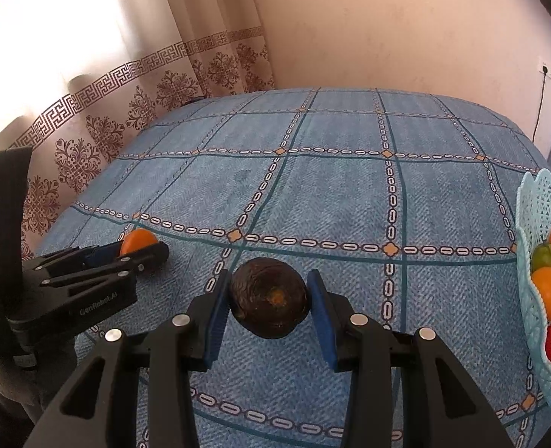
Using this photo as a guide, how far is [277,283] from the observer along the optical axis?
0.345 ft

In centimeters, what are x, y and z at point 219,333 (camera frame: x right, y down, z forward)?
(-2.2, 4.4, 8.4)

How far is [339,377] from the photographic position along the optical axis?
108 mm

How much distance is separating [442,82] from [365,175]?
1031 mm

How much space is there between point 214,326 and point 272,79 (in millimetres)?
1176

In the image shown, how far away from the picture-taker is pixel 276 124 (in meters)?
0.321

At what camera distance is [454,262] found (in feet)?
0.439

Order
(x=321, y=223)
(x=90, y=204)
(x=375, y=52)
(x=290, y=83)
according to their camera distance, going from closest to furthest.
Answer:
(x=321, y=223), (x=90, y=204), (x=375, y=52), (x=290, y=83)

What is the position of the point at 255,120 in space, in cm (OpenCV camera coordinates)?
(-3.1, -16.4, 34.1)

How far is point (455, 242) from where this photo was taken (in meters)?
0.143

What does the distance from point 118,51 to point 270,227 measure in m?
0.556

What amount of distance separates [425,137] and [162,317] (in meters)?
0.346

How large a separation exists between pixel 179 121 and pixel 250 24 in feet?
2.561

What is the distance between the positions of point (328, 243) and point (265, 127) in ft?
0.728

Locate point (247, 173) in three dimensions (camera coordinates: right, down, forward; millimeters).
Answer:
(-31, -56, 255)

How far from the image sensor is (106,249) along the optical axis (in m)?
0.164

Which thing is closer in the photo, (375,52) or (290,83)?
(375,52)

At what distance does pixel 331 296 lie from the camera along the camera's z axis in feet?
0.303

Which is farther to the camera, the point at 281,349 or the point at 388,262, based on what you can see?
the point at 388,262

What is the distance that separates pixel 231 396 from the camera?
110 mm

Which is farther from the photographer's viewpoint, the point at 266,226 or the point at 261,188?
the point at 261,188

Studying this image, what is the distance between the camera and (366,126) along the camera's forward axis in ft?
0.910

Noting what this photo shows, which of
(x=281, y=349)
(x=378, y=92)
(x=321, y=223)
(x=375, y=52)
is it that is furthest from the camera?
(x=375, y=52)
